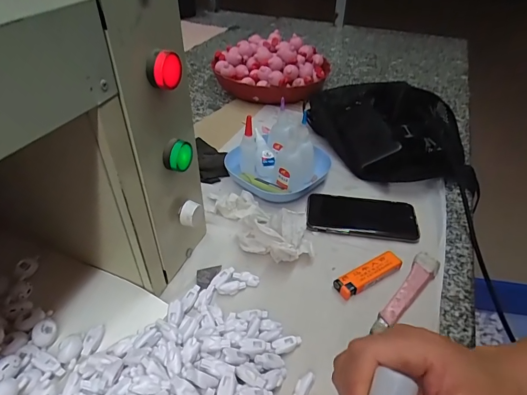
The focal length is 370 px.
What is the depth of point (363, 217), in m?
0.470
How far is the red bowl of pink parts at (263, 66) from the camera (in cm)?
78.3
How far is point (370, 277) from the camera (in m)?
0.396
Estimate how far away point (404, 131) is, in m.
0.553
